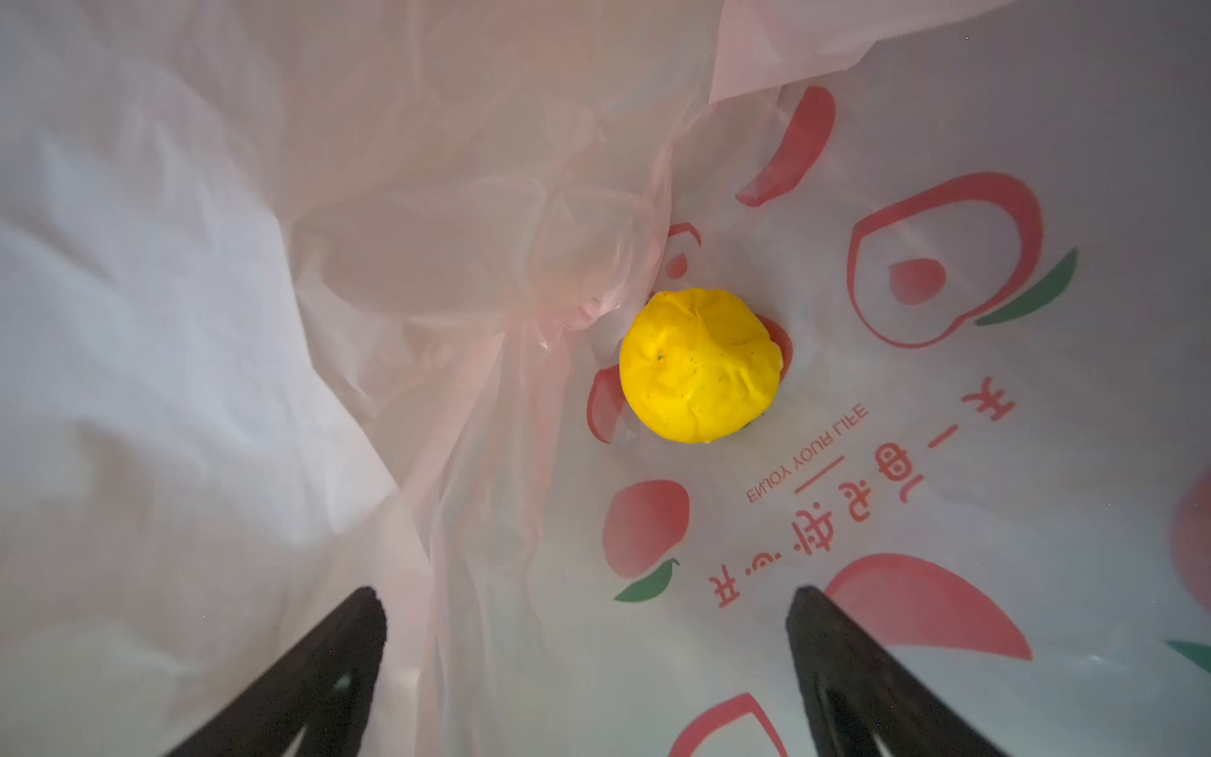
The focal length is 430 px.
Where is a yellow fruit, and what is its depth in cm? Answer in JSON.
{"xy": [700, 364], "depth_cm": 17.9}
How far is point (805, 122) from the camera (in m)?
0.219
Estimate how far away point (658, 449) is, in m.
0.274
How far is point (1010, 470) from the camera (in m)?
0.155
